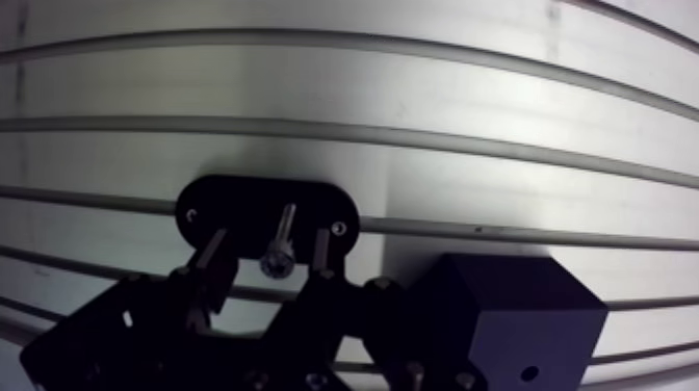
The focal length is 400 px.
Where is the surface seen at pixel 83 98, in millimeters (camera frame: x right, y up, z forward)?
(-163, 68, 203)

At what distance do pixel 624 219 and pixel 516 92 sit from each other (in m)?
0.120

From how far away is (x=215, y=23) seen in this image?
194 millimetres

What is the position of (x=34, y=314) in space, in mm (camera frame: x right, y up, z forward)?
(-257, -89, 247)

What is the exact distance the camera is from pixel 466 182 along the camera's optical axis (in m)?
0.217

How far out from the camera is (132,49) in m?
0.197

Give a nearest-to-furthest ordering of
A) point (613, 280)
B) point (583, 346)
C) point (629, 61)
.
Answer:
point (583, 346)
point (629, 61)
point (613, 280)

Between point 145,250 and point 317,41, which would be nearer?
point 317,41

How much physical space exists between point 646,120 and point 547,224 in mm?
104

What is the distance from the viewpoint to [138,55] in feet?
0.649

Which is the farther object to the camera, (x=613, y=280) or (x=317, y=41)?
(x=613, y=280)

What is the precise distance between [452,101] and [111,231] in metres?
0.222

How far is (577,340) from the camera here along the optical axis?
16.5cm

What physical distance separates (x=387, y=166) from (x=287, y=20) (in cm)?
9.6

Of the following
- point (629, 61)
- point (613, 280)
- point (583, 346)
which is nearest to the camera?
point (583, 346)

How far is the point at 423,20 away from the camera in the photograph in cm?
19.4

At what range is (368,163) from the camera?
214 mm

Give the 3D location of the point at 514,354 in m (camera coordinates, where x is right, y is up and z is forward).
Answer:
(0.079, -0.069, 0.166)

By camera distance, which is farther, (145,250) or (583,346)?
(145,250)

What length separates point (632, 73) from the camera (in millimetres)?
197

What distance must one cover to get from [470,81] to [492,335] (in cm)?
13.2

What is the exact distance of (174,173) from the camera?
0.215 metres

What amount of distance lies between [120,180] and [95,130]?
0.037 m
